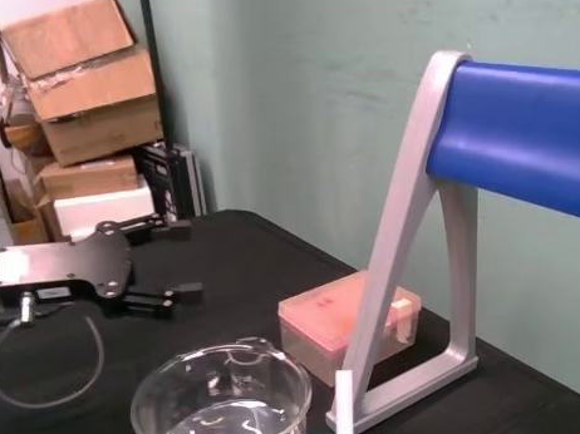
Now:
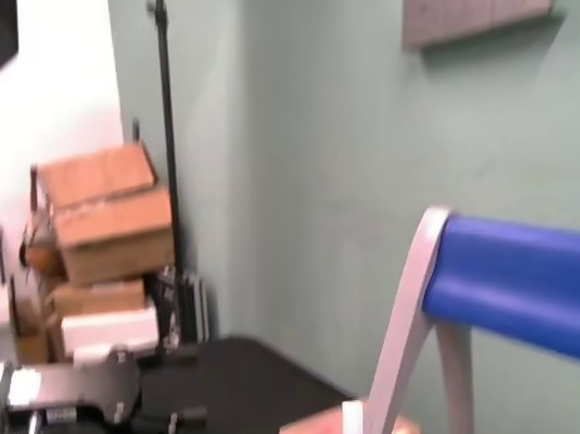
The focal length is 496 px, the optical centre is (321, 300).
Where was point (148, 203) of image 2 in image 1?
[129, 69]
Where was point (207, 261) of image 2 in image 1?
[198, 133]
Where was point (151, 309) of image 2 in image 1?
[144, 188]
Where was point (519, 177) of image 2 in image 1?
[539, 20]
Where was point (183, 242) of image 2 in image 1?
[171, 113]
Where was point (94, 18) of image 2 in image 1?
out of view
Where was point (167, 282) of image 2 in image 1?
[158, 159]
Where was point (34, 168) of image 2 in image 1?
out of view
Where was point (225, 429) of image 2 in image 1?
[224, 304]
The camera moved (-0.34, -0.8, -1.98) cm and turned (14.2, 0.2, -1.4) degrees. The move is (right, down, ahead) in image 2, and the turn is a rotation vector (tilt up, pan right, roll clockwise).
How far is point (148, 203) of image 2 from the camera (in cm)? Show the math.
In image 1: (129, 69)
Lens distortion: small
Corrected for the turn = (129, 69) rotated by (-14.2, -0.2, 1.4) degrees = (146, 201)
Parallax in x = 146 − 148 = -2 px, too small to triangulate
Depth ≈ 176.3 cm
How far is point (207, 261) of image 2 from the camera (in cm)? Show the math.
In image 1: (198, 133)
Lens distortion: small
Corrected for the turn = (198, 133) rotated by (-14.2, -0.2, 1.4) degrees = (205, 259)
Parallax in x = 205 − 207 = -2 px, too small to triangulate
Depth ≈ 175.9 cm
